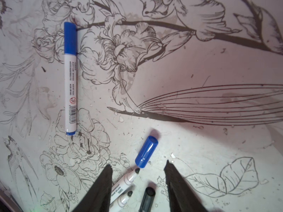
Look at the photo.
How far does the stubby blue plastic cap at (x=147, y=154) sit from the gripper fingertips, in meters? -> 0.040 meters
